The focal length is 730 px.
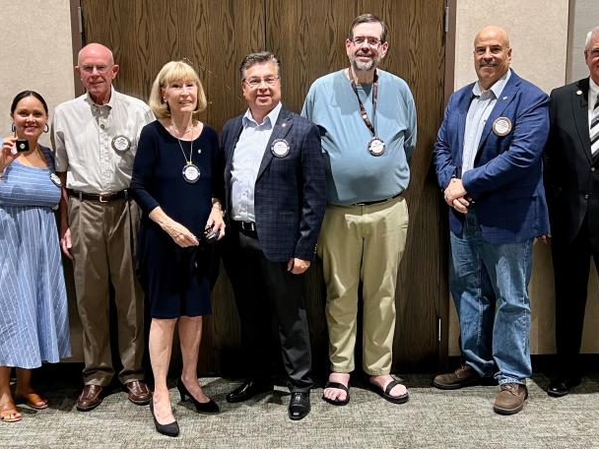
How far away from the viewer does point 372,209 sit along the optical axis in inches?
129

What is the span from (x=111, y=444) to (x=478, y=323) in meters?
1.76

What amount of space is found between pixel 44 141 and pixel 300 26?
1.37 m

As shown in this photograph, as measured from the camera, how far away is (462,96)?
335 cm

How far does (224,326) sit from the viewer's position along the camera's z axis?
12.3 ft

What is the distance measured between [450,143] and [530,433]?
1.33 metres

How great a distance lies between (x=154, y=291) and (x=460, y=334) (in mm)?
1570

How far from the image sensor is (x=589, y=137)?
10.5 feet

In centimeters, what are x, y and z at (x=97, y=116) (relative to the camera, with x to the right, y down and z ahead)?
(-90, -48, 328)

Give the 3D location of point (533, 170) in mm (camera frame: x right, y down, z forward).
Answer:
(1038, -238, 3194)

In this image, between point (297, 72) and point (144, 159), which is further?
point (297, 72)

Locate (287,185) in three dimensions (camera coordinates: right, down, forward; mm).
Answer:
(-51, -163, 3060)

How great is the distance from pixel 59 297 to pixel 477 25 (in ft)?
7.68

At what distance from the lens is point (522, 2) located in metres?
3.51

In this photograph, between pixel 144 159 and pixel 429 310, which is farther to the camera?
pixel 429 310

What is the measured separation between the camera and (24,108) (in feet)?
10.2

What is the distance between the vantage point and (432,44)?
3.54 meters

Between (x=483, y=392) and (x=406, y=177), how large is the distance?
1.12m

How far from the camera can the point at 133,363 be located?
3471mm

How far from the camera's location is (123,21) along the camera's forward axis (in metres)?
3.51
